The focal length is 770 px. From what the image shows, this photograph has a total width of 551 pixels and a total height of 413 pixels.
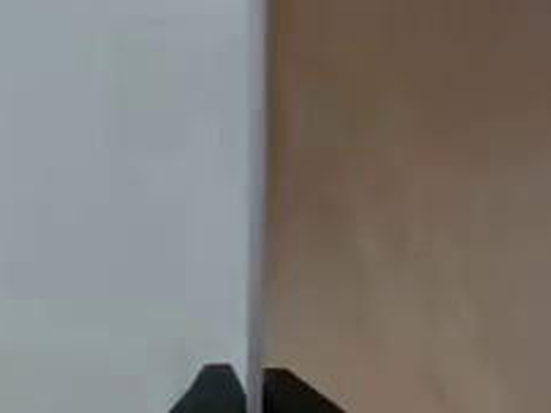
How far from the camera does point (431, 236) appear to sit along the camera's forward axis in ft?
0.511

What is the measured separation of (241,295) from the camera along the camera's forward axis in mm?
156

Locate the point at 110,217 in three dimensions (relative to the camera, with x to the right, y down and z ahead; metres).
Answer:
(-0.034, 0.002, 0.156)

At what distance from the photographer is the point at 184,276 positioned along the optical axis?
0.511ft

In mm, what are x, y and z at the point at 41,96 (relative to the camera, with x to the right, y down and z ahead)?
(-47, -22, 153)

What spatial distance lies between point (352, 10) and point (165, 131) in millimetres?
42

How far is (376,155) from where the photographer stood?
15.3 cm

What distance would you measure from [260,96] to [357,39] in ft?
0.068

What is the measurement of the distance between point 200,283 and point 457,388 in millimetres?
59

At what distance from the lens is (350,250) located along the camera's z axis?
0.524 feet

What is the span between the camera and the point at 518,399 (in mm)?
163

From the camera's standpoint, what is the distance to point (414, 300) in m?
0.160

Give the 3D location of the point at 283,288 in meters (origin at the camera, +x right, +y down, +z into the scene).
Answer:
(0.001, 0.018, 0.165)

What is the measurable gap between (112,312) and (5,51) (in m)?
0.057

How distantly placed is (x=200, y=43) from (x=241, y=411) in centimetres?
8.2

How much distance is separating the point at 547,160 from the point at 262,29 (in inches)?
2.26

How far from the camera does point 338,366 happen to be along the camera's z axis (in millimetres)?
168

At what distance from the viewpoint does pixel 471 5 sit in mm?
142
